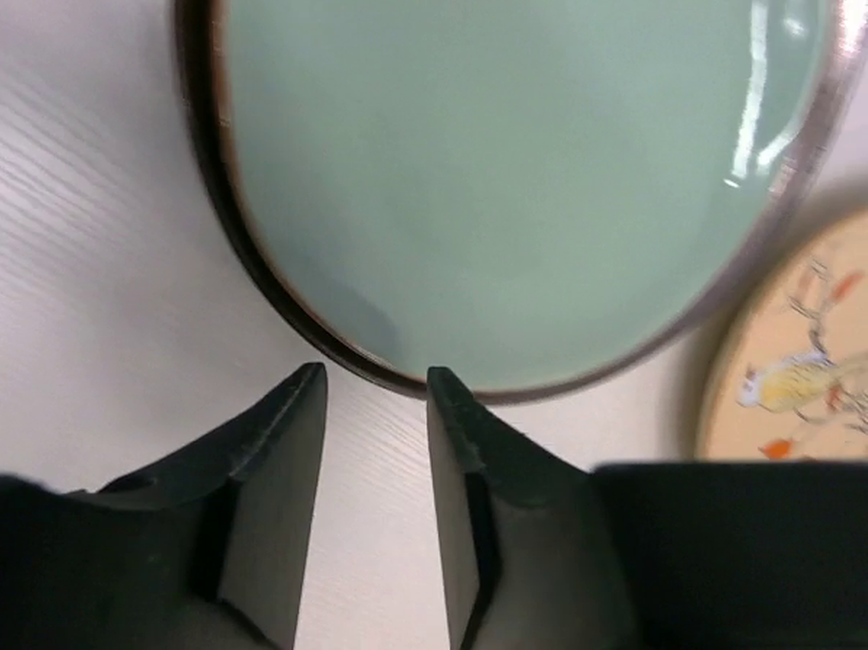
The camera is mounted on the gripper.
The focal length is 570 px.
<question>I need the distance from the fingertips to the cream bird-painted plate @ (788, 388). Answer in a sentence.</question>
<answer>The cream bird-painted plate @ (788, 388) lies roughly 26.4 cm from the fingertips.</answer>
